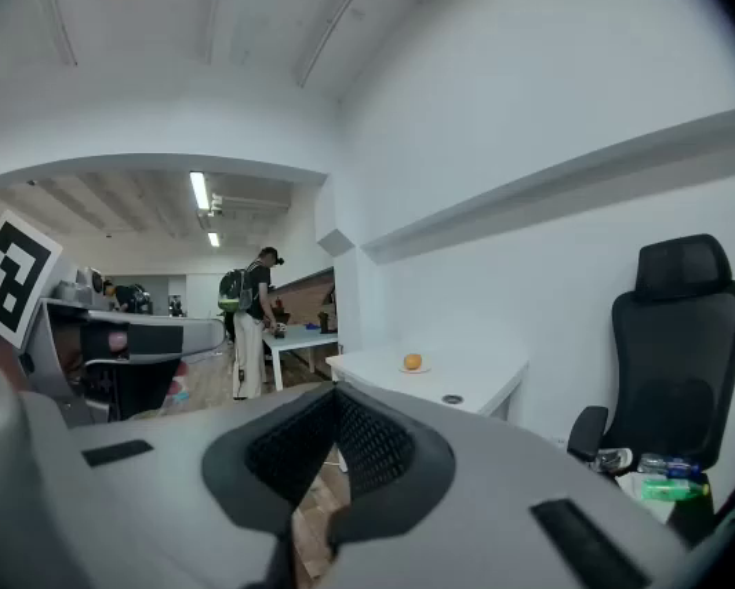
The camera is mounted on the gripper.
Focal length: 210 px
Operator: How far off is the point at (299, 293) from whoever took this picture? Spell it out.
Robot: Three hundred forty-seven centimetres
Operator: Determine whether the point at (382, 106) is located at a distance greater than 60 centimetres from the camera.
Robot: Yes
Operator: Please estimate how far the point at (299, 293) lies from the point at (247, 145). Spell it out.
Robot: Two hundred fifty-four centimetres
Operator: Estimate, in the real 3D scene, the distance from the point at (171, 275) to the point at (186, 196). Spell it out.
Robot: Two hundred sixty-three centimetres
